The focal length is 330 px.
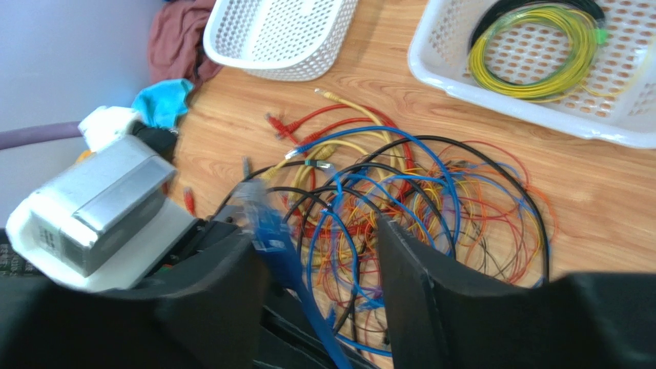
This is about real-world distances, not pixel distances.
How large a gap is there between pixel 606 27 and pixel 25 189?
0.922 m

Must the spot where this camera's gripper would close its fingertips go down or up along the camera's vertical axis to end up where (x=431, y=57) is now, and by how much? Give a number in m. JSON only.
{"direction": "up", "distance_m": 0.169}

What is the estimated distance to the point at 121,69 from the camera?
2.196ft

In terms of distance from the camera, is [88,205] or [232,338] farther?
[88,205]

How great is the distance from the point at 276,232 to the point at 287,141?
1.443 ft

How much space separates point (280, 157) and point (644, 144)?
42.9 cm

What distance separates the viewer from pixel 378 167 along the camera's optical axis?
45.4cm

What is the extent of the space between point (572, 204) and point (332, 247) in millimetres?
289

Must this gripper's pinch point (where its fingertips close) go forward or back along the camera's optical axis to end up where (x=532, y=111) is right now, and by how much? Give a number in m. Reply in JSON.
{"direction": "forward", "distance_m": 0.171}

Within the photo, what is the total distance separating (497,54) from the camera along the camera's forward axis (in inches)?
16.82

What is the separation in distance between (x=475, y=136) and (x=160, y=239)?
397mm

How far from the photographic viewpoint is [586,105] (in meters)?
0.378

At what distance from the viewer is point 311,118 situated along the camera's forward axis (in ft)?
1.743

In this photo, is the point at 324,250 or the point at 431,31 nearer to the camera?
the point at 431,31

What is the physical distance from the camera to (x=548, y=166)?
1.271 ft

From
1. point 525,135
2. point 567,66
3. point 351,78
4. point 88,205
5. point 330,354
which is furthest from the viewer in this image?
point 351,78

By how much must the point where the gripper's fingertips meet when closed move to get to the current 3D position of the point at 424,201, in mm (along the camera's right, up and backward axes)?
(129, -6, -270)

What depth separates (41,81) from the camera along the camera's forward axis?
570 millimetres

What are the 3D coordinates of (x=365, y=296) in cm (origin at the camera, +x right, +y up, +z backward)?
(5.3, -14.5, -42.0)

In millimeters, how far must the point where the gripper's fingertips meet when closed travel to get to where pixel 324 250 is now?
319

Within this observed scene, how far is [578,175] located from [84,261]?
458 millimetres

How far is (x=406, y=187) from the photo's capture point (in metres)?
0.436

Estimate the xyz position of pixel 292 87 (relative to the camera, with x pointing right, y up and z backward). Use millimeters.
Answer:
(-53, 164, -563)

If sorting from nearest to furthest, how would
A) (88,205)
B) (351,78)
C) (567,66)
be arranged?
(88,205) → (567,66) → (351,78)

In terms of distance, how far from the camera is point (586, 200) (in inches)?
14.34

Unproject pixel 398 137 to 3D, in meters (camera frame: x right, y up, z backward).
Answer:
(0.105, 0.065, -0.464)

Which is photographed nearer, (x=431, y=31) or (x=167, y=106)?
(x=431, y=31)
